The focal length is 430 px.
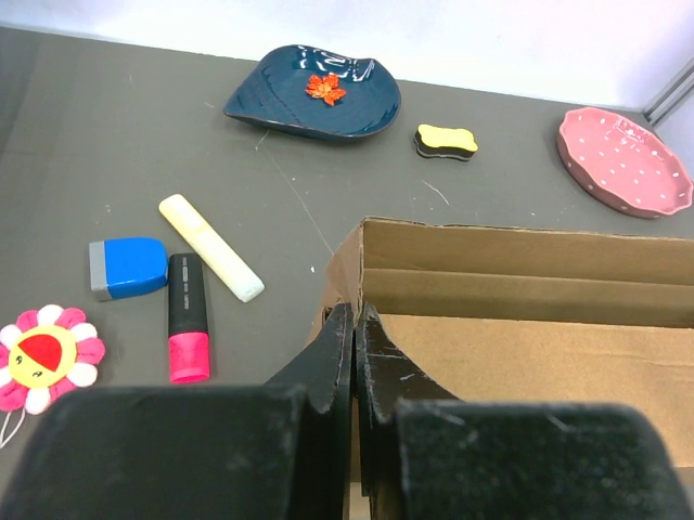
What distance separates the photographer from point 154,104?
440mm

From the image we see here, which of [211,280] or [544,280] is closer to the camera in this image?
[544,280]

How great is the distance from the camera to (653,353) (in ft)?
0.617

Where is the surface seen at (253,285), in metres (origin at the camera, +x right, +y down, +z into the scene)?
(-0.081, 0.020, 0.344)

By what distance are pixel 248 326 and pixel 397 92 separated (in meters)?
0.329

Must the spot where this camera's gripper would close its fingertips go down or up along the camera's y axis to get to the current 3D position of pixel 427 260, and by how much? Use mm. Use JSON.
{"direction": "up", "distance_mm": 19}

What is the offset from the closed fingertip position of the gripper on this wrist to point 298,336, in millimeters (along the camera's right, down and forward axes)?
(-44, 42, 193)

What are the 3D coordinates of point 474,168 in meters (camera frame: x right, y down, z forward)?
(0.147, -0.112, 0.510)

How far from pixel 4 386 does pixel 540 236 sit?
0.321 metres

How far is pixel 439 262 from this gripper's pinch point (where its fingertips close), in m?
0.044

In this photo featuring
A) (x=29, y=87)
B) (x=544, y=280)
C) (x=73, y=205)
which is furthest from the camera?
(x=29, y=87)

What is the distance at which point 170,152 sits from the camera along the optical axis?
1.350 ft

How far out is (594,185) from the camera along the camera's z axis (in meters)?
0.525

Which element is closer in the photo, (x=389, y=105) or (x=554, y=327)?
(x=554, y=327)

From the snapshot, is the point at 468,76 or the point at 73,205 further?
the point at 468,76

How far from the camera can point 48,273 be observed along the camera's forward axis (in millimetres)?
319

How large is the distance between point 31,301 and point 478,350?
315 mm

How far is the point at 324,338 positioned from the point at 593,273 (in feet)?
0.437

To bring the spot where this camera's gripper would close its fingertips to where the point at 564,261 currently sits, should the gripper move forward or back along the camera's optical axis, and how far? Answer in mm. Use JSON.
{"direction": "forward", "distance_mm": 25}

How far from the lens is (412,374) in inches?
3.42

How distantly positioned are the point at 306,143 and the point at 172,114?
0.141 meters

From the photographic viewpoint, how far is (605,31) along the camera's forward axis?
598 millimetres

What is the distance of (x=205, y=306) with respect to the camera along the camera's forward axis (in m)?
0.330

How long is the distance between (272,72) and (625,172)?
0.481 m

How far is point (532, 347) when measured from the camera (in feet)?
0.584

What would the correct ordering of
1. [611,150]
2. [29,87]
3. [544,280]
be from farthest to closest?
[611,150] → [29,87] → [544,280]

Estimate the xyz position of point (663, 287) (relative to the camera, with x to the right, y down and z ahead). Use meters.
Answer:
(0.143, 0.012, 0.192)
